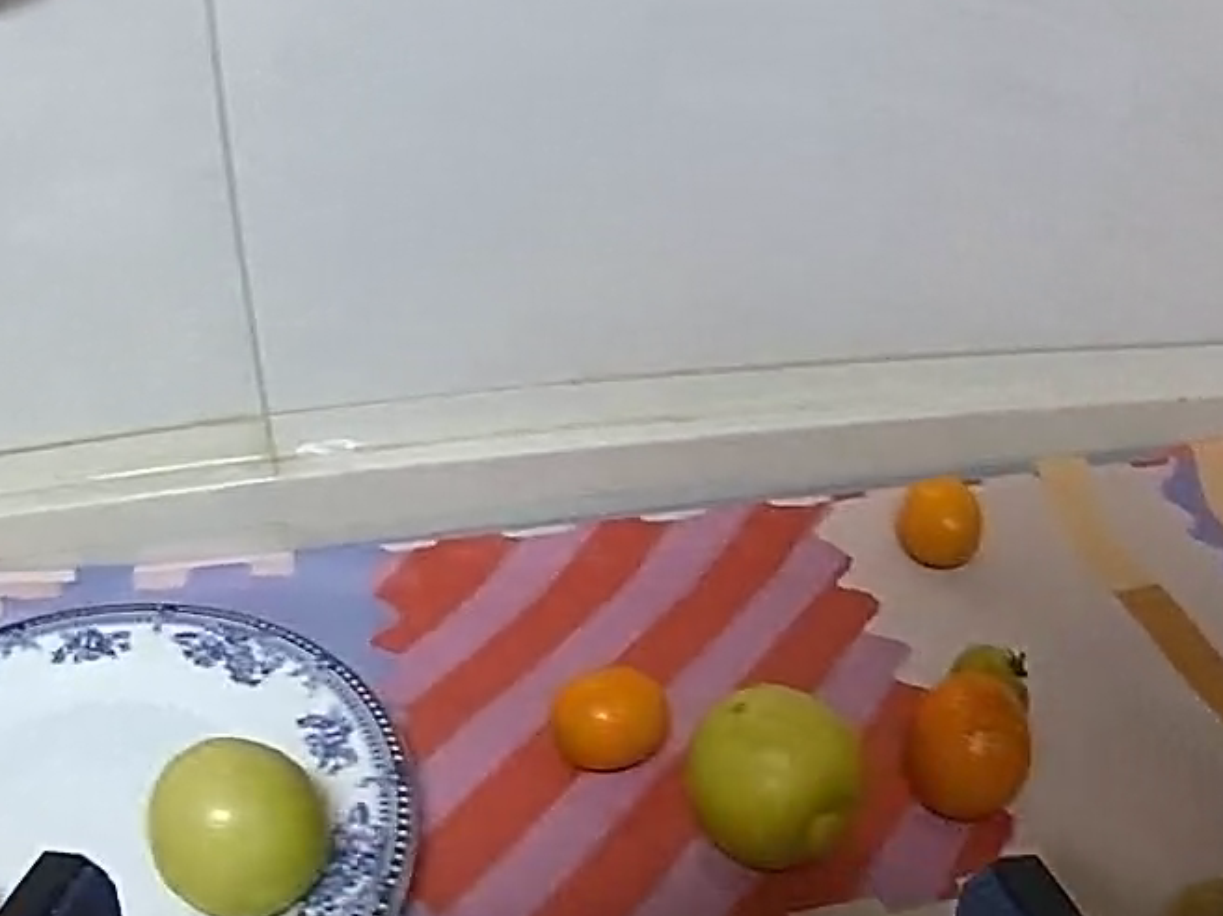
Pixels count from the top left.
Operator: If you extend the line from the small orange at <607, 723> through the green apple at <235, 816> beyond the green apple at <235, 816>, does it keep heading left or right horizontally?
Robot: Left.
Operator: A hand sweeping in sideways from the right side of the frame would come level with which one first, the small orange at <607, 723> or the green apple at <235, 816>?
Robot: The small orange.
Operator: Swinging the camera right or left would put the blue-rimmed white plate at <28, 740> farther from the centre of view. Which is it?
Robot: Right.
Operator: Should a person facing the camera turn right to look at the blue-rimmed white plate at <28, 740>?
Robot: Yes.
